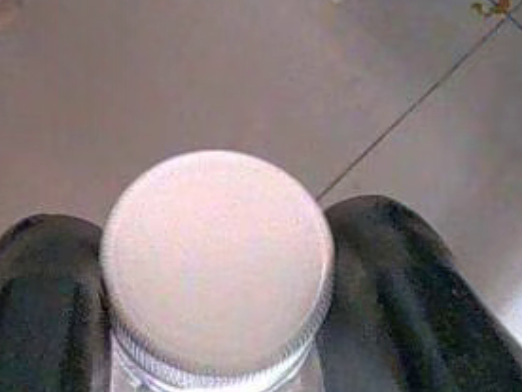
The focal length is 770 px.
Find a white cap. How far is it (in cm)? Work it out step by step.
Pixel: (218, 245)
Edge pixels: (103, 276), (331, 276)
Size in pixels = 331 − 103 = 228 px
Physical size ≈ 2.5 cm
Distance = focal length × physical size ÷ size in pixels = 770 × 2.5 ÷ 228 = 8.4 cm
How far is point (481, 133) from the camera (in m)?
0.646
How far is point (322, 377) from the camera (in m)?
0.089
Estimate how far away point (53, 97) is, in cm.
72.4
